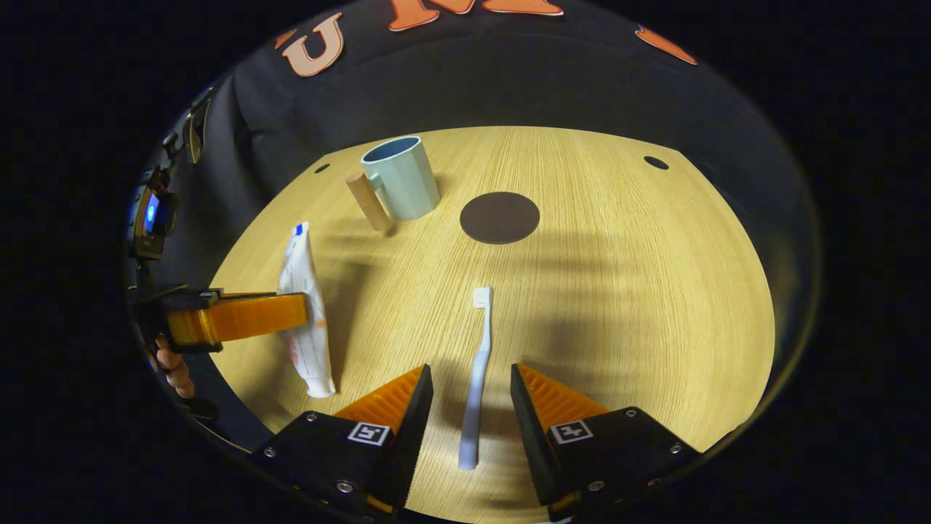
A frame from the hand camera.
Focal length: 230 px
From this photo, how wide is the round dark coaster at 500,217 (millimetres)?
approximately 88 millimetres
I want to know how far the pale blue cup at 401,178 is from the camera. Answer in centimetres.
approximately 22.6 centimetres
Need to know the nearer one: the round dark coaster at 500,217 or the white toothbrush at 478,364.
the white toothbrush
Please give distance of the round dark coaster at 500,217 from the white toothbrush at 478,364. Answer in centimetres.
approximately 17.1 centimetres
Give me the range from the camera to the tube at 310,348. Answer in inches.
approximately 5.8 inches
